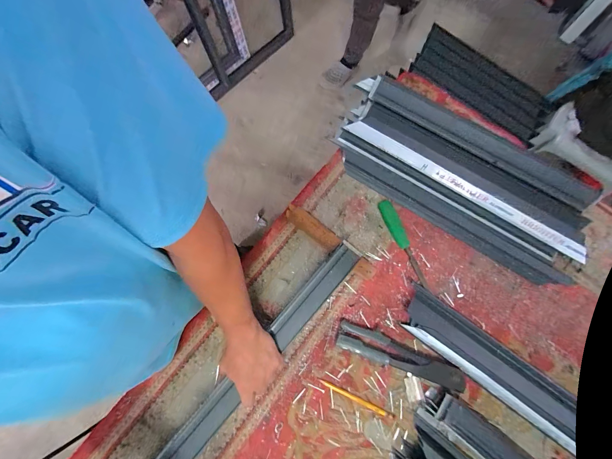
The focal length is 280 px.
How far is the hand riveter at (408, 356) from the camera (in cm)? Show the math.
Opposite edges: (337, 333), (466, 380)
True span ≈ 26.6 cm
Apparent span = √((466 - 337)² + (380 - 333)²) = 137 px
Depth = focal length · true span / apparent span = 280 · 26.6 / 137 = 54.4 cm
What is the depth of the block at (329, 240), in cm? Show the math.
Opposite edges: (287, 208), (371, 274)
True span ≈ 22.3 cm
Apparent span = √((371 - 287)² + (274 - 208)²) = 107 px
Depth = focal length · true span / apparent span = 280 · 22.3 / 107 = 58.4 cm
